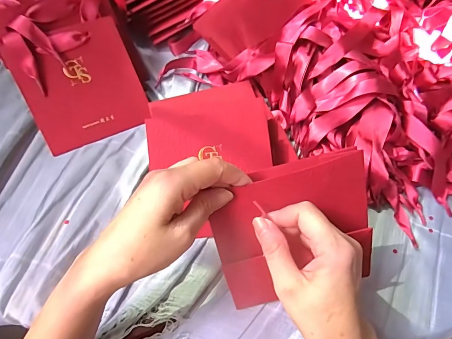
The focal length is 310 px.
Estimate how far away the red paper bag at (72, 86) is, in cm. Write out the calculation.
Edges: (87, 22), (129, 129)
Actual size ≈ 14.9 cm
Size in the image = √((129 - 87)² + (129 - 22)²) = 115 px
Distance from the camera = focal length × actual size / size in the image = 310 × 14.9 / 115 = 40.2 cm
